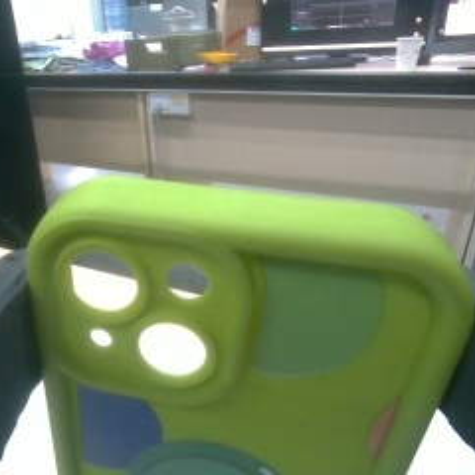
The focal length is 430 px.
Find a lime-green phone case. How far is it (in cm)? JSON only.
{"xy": [268, 373], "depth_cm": 8.1}
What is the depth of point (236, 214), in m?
0.072
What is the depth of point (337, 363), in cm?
7.8
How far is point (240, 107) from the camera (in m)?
1.568
